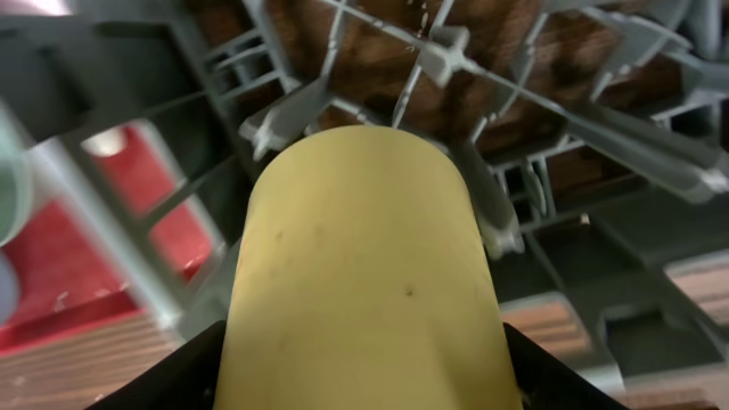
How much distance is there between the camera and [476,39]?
164 mm

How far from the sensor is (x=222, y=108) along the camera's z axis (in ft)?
0.579

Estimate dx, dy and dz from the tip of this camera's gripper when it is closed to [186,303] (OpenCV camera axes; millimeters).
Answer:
(-59, -1, 29)

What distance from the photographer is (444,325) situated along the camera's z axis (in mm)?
69

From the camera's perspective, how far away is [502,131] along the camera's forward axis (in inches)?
7.04

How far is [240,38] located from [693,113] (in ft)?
0.666

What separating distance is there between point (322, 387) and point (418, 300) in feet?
0.075

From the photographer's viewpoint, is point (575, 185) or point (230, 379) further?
point (575, 185)

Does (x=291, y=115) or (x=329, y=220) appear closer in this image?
(x=329, y=220)

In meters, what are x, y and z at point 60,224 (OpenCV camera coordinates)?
(-0.189, 0.013, 0.230)

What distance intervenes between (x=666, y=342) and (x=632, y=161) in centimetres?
5.9

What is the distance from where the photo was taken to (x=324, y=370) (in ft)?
0.204

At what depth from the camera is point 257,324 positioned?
72mm

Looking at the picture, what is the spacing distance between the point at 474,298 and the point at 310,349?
0.114ft

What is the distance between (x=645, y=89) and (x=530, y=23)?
61 millimetres

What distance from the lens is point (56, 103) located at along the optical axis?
10.7cm

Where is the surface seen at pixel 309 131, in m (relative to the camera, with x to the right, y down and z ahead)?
(-0.024, -0.034, 0.174)

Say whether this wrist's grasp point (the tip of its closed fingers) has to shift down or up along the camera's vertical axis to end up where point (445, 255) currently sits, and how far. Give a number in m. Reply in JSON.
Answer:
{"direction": "up", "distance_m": 0.024}

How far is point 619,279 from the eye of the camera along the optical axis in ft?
0.467

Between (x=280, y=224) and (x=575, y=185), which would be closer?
(x=280, y=224)

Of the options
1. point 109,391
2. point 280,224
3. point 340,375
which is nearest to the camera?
point 340,375

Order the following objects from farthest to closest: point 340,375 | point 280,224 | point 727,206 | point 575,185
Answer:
point 575,185 → point 727,206 → point 280,224 → point 340,375

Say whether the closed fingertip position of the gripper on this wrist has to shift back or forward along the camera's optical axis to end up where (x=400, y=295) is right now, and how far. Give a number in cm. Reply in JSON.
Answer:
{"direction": "back", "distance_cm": 2.6}

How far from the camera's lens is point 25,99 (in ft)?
0.327

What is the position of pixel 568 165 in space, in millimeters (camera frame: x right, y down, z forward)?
(102, -19, 180)

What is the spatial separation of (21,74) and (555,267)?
0.200 meters

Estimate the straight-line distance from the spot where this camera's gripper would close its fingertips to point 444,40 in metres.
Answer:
0.081
